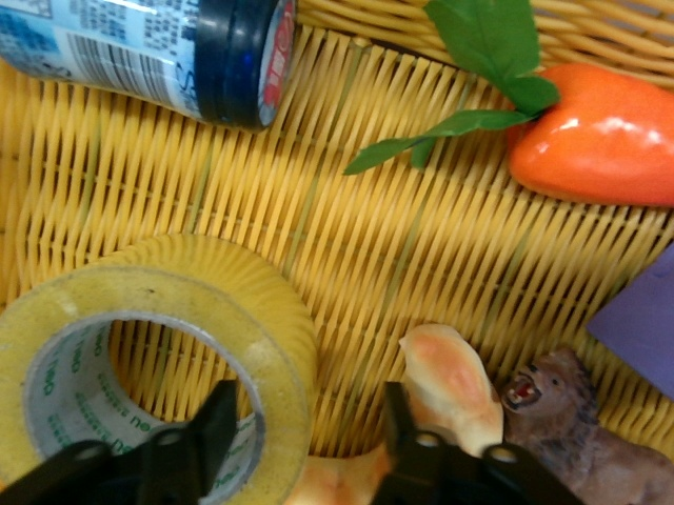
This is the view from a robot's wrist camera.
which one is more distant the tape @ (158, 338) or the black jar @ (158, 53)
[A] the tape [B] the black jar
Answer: A
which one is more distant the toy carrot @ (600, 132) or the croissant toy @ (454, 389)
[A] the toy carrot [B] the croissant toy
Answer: B
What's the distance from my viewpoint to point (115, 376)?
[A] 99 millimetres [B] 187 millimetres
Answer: B
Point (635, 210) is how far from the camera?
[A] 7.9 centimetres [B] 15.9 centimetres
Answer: B
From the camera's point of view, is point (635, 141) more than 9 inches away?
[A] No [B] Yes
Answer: A
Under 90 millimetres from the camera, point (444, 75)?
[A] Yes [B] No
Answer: B
